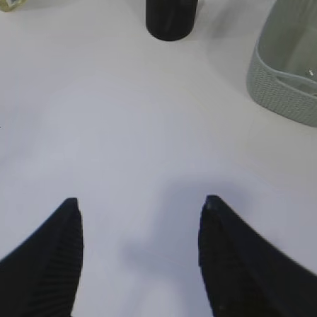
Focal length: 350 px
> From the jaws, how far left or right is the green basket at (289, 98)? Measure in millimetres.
Right by 195 millimetres
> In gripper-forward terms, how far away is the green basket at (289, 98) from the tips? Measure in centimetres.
31.3 centimetres
